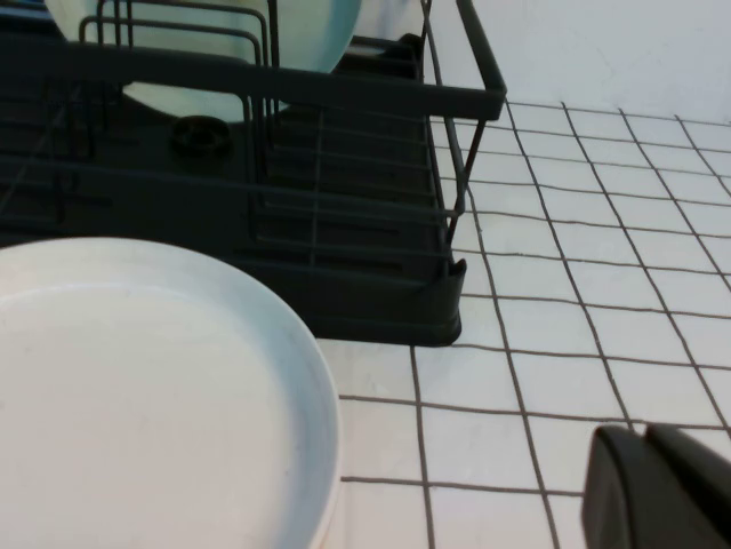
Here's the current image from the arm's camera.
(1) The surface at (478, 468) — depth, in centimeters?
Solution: Roughly 30.6 centimeters from the viewpoint.
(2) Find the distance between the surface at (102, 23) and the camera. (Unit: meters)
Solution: Close to 0.438 meters.
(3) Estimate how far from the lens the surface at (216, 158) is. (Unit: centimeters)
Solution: I'd say 44.5 centimeters.
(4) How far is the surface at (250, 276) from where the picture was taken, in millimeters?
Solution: 337 millimeters.
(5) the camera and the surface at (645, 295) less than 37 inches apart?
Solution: Yes
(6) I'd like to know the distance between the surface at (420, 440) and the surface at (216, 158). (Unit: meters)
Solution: I'd say 0.234 meters.
